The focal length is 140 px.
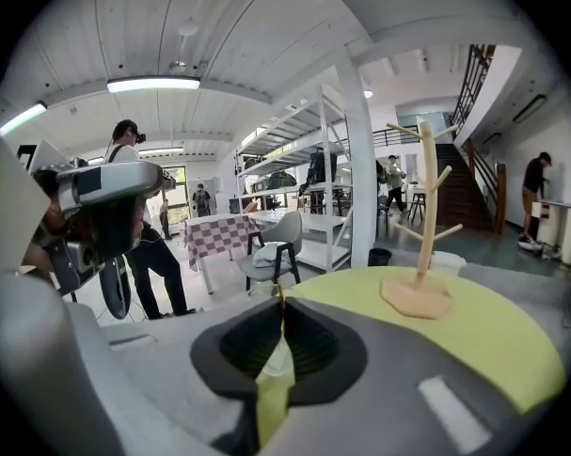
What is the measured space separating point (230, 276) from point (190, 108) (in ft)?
10.90

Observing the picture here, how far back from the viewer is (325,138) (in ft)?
3.87

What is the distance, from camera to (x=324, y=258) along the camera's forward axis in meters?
1.82

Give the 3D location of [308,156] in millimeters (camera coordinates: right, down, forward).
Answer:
(311, -978, 1809)

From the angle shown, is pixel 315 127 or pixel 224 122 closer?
pixel 315 127

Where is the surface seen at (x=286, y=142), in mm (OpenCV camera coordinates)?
(20, -1541, 2325)

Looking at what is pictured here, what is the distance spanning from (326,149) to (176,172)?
18.191ft

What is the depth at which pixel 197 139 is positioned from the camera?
10.122 feet

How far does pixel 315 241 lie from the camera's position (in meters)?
2.50

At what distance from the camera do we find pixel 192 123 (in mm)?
2570

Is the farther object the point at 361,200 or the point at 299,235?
the point at 361,200

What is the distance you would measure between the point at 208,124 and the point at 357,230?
4032 mm

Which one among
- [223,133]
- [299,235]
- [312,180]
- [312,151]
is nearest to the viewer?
[299,235]

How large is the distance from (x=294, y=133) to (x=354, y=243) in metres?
1.85

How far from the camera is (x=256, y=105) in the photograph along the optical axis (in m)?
2.30

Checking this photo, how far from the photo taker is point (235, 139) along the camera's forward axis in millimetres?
3682

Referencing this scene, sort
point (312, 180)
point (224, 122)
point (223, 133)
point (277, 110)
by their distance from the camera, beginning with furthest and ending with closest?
point (223, 133), point (224, 122), point (277, 110), point (312, 180)

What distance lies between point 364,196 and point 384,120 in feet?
24.55

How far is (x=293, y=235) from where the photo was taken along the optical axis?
122.8cm

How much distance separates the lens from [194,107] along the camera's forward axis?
2046 mm

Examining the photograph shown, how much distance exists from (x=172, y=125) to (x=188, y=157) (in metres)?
2.27

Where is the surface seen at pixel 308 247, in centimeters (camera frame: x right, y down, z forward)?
(35.7, 31.4, 222.0)

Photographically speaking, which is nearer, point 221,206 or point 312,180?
point 312,180
